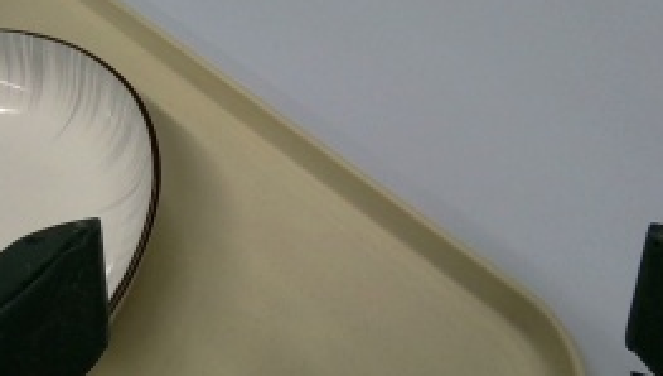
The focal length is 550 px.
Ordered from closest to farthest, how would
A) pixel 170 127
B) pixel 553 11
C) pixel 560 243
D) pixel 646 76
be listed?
pixel 560 243, pixel 170 127, pixel 646 76, pixel 553 11

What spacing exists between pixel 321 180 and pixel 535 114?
9.6 centimetres

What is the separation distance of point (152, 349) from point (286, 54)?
146 millimetres

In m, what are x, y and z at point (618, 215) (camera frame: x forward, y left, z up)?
(0.203, -0.105, -0.010)

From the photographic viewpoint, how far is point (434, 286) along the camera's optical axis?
0.18 m

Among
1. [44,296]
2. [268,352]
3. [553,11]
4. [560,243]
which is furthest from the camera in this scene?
[553,11]

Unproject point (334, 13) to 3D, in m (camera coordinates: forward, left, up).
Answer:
(0.272, -0.001, 0.086)

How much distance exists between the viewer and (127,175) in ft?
0.67

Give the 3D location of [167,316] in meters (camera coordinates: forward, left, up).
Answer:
(0.176, 0.053, -0.042)

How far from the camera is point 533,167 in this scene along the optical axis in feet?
0.71

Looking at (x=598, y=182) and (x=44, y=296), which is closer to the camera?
(x=44, y=296)

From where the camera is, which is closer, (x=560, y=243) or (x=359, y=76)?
(x=560, y=243)

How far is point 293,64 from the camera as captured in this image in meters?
0.25

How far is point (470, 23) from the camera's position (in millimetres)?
264

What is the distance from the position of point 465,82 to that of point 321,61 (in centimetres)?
6.5

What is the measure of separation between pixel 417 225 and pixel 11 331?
0.14 m

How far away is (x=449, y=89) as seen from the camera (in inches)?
9.45

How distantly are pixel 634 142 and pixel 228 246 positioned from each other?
6.53 inches

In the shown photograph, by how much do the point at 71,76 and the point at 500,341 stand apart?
0.19 m

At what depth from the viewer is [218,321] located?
0.17 meters

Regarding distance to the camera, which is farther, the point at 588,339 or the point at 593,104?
the point at 593,104

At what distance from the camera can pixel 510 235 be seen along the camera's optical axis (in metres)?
0.20

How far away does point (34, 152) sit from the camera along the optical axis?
217 millimetres
